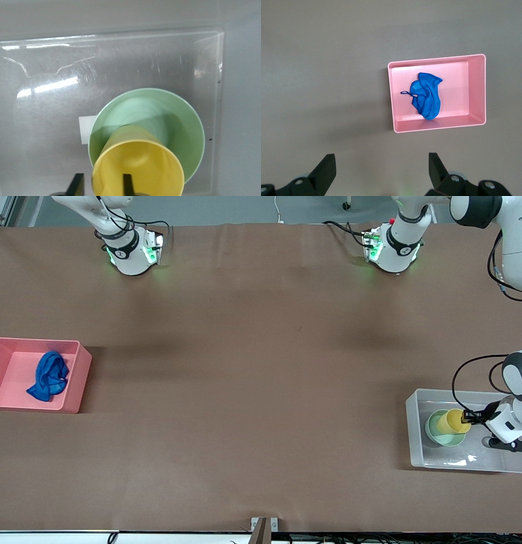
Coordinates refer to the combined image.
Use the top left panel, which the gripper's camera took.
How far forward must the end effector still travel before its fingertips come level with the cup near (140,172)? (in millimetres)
Approx. 61 millimetres.
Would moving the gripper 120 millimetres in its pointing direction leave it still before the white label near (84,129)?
No
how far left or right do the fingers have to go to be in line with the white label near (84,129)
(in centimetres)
Roughly 2.6 centimetres to the left.
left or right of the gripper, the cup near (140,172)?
I'd say right.
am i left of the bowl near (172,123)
Yes
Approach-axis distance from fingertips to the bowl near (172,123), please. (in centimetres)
Around 7.2 centimetres to go.
